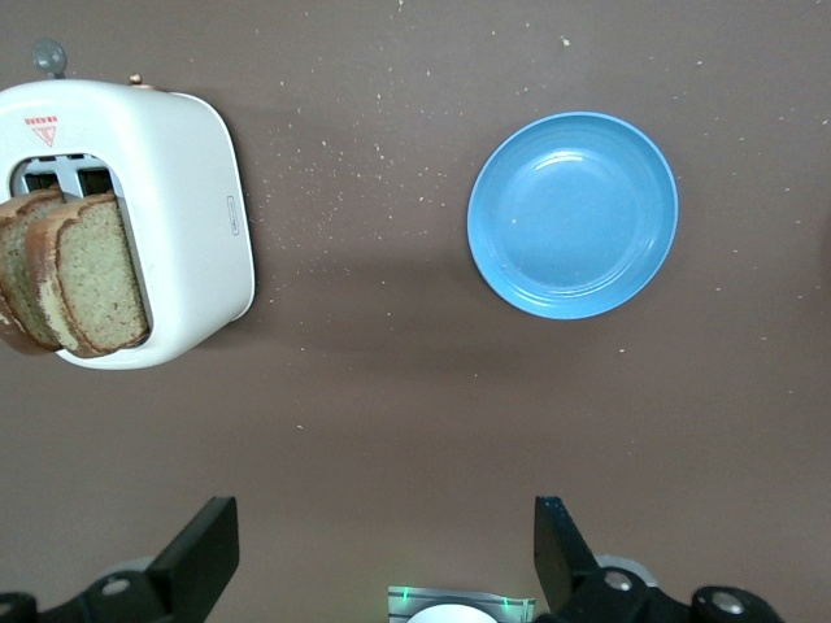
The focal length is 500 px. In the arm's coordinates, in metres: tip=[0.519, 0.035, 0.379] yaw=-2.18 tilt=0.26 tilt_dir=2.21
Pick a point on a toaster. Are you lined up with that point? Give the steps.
Toaster: pixel (94, 136)
Going straight down, the gripper lands at: (440, 254)
Error right in the picture ≈ -0.239 m
Error up in the picture ≈ 0.122 m
Picture right, in the arm's axes = (cos(yaw), sin(yaw)) = (cos(-2.18), sin(-2.18)) = (-0.572, -0.820)
Picture up, in the arm's axes = (-sin(yaw), cos(yaw)) = (0.820, -0.572)
Move = error right * picture right + error up * picture up = -0.239 * (-0.572, -0.820) + 0.122 * (0.820, -0.572) = (0.237, 0.126) m
New position = tip + move = (0.519, 0.035) + (0.237, 0.126) = (0.756, 0.161) m
Length of the move = sqrt(0.237^2 + 0.126^2) = 0.268 m
Lined up (within 0.02 m)? 0.268 >= 0.02, so no
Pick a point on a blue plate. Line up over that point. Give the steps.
Blue plate: pixel (573, 214)
Going straight down, the gripper lands at: (440, 254)
Error right in the picture ≈ 0.132 m
Error up in the picture ≈ 0.041 m
Picture right, in the arm's axes = (cos(yaw), sin(yaw)) = (cos(-2.18), sin(-2.18)) = (-0.572, -0.820)
Picture up, in the arm's axes = (-sin(yaw), cos(yaw)) = (0.820, -0.572)
Move = error right * picture right + error up * picture up = 0.132 * (-0.572, -0.820) + 0.041 * (0.820, -0.572) = (-0.042, -0.132) m
New position = tip + move = (0.519, 0.035) + (-0.042, -0.132) = (0.477, -0.097) m
Length of the move = sqrt((-0.042)^2 + (-0.132)^2) = 0.139 m
Lined up to begin with (within 0.02 m)? 0.139 >= 0.02, so no
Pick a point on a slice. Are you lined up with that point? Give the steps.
Slice: pixel (82, 273)
Going straight down, the gripper lands at: (440, 254)
Error right in the picture ≈ -0.232 m
Error up in the picture ≈ 0.035 m (measured parallel to the ground, though from here the point appears below the landing spot)
Picture right, in the arm's axes = (cos(yaw), sin(yaw)) = (cos(-2.18), sin(-2.18)) = (-0.572, -0.820)
Picture up, in the arm's axes = (-sin(yaw), cos(yaw)) = (0.820, -0.572)
Move = error right * picture right + error up * picture up = -0.232 * (-0.572, -0.820) + 0.035 * (0.820, -0.572) = (0.161, 0.170) m
New position = tip + move = (0.519, 0.035) + (0.161, 0.170) = (0.680, 0.205) m
Length of the move = sqrt(0.161^2 + 0.170^2) = 0.234 m
Lined up (within 0.02 m)? 0.234 >= 0.02, so no
